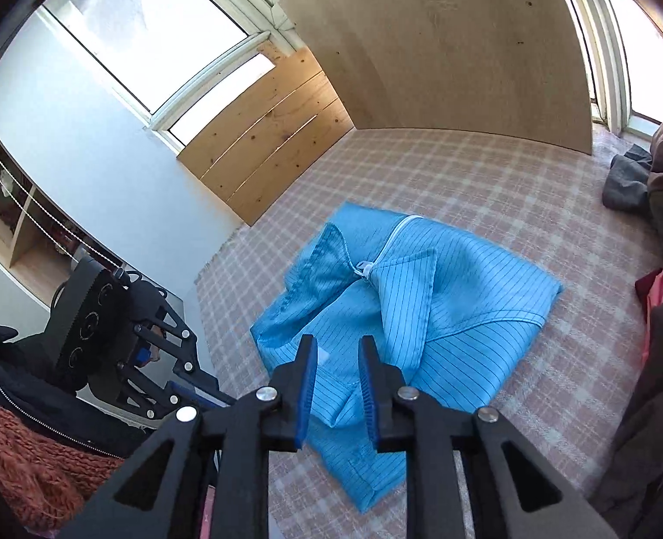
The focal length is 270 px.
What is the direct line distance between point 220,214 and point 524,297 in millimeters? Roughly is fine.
743 millimetres
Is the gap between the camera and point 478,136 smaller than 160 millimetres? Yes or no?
no
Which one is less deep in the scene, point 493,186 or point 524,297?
point 524,297
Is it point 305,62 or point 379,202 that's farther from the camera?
point 305,62
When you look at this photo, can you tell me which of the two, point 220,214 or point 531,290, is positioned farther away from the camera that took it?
point 220,214
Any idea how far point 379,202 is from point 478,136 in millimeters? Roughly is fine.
222 millimetres
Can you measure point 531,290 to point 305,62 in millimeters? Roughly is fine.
756 millimetres
